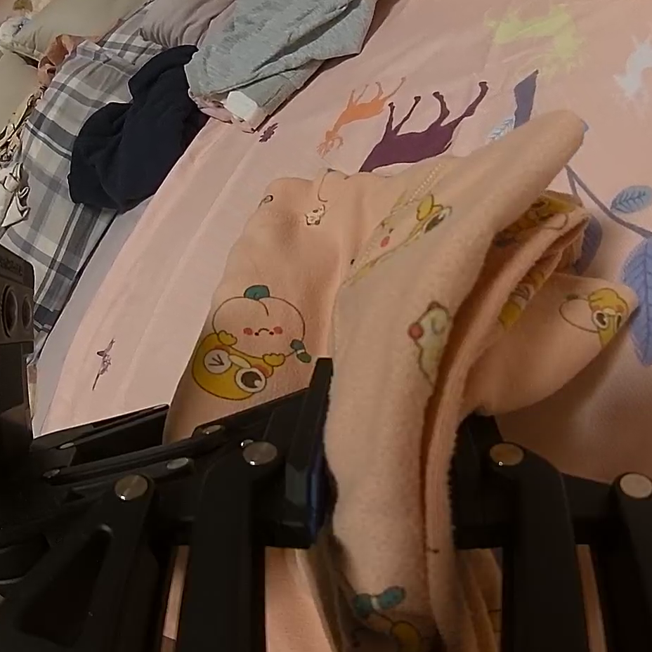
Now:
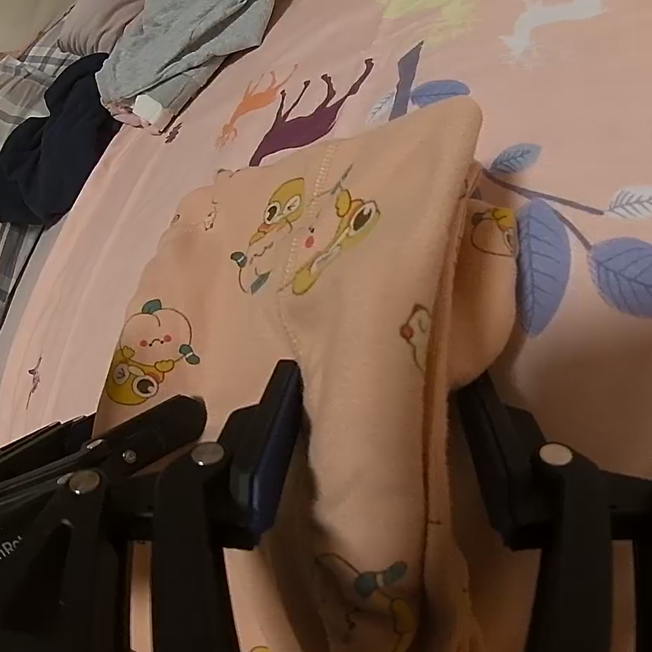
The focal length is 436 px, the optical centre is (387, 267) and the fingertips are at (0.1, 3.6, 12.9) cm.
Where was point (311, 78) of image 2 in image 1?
[421, 94]
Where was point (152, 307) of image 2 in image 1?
[258, 293]
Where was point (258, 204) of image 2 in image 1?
[375, 212]
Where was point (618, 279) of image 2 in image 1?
out of view
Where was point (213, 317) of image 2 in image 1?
[327, 315]
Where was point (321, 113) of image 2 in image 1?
[435, 131]
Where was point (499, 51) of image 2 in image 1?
[612, 90]
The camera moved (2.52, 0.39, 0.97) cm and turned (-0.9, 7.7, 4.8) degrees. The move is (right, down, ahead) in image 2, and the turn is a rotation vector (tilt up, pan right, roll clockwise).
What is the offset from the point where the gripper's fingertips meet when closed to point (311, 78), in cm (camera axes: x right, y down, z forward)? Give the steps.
Same point in image 1: (421, 94)
Lens distortion: too large to triangulate
Depth by eye ~ 25.6 cm
Right of the camera ~ -4.8 cm
Down from the camera ~ -12.0 cm
Offset = (right, down, depth) - fingertips = (-4.8, -12.0, 25.6) - (0.1, 3.6, 12.9) = (-4.9, -15.6, 12.7) cm
If I closed now, would that point be between the fingertips? no
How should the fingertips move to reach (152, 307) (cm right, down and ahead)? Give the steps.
Same point in image 1: (258, 293)
Lens distortion: too large to triangulate
Depth by eye ~ 16.3 cm
Right of the camera ~ -9.8 cm
Down from the camera ~ 1.7 cm
Offset = (right, down, depth) - fingertips = (-9.8, 1.7, 16.3) - (0.1, 3.6, 12.9) = (-9.9, -1.9, 3.4) cm
If I closed now, would that point be between the fingertips? no
